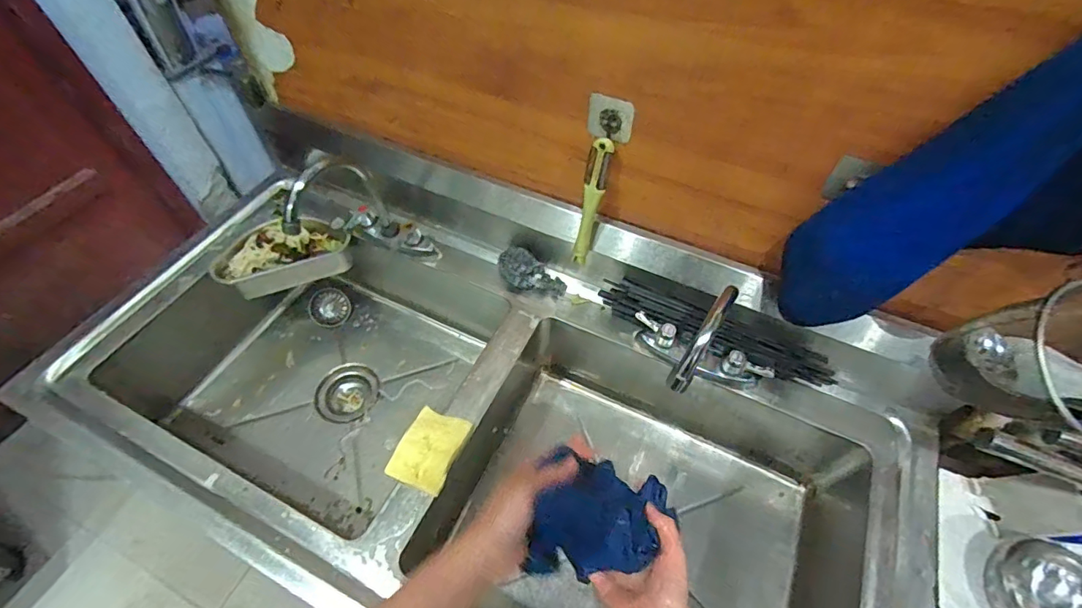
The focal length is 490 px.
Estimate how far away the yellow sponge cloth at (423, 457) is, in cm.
63.0
